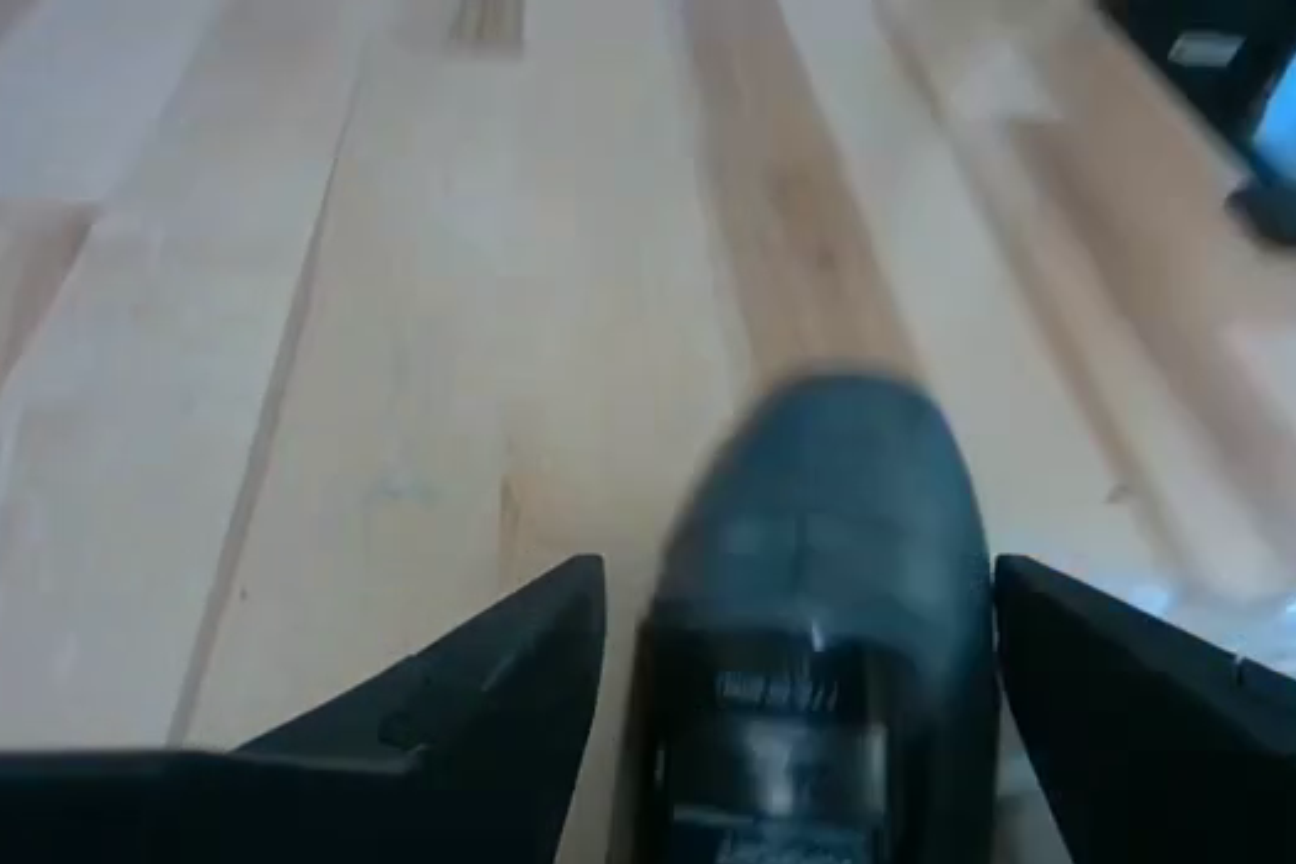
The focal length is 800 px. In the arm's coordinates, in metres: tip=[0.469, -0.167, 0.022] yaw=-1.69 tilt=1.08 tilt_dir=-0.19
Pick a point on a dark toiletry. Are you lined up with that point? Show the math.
Dark toiletry: at (820, 556)
Spot straight below the gripper: (812, 592)
Gap right in the picture ≈ -0.002 m
Gap up in the picture ≈ -0.005 m, after correcting for the viewing angle (in raw pixels, the point is above the landing spot)
Picture right, in the arm's axes = (cos(yaw), sin(yaw)) = (cos(-1.69), sin(-1.69)) = (-0.119, -0.993)
Picture up, in the arm's axes = (-sin(yaw), cos(yaw)) = (0.993, -0.119)
Move = gap right × picture right + gap up × picture up = -0.002 × (-0.119, -0.993) + (-0.005) × (0.993, -0.119) = (-0.005, 0.003) m
Target = tip + move = (0.469, -0.167) + (-0.005, 0.003) = (0.464, -0.164) m
Length of the move = √((-0.005)² + 0.003²) = 0.006 m
Lined up (within 0.02 m)? 0.006 < 0.02, so yes
